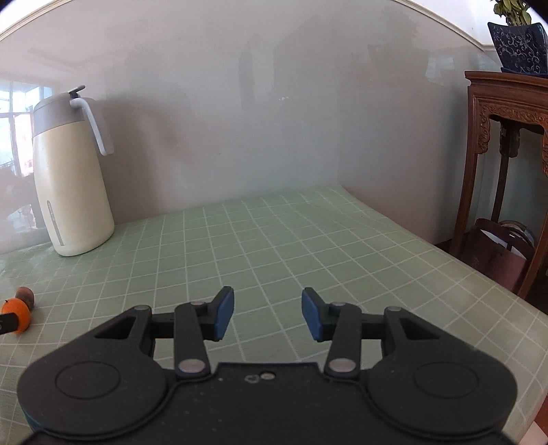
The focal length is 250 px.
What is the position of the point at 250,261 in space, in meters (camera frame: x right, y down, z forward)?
(-0.021, 0.032, 0.295)

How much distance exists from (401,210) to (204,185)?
533mm

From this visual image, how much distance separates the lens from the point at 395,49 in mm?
468

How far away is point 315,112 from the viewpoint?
487mm

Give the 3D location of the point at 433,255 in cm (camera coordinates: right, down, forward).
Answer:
(20.4, 2.7, 26.8)

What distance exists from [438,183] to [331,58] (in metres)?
0.51

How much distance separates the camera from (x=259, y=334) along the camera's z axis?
192 millimetres

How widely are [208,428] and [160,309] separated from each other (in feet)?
0.69

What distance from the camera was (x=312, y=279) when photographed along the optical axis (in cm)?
25.3

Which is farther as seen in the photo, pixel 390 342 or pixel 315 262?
pixel 315 262

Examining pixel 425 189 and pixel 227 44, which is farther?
pixel 425 189

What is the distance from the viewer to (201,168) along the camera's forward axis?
0.47m

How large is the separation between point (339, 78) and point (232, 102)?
242mm

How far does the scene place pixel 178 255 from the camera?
31.8cm

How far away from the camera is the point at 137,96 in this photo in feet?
1.24

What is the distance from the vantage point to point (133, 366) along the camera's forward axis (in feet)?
0.17

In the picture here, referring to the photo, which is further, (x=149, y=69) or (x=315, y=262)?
(x=149, y=69)
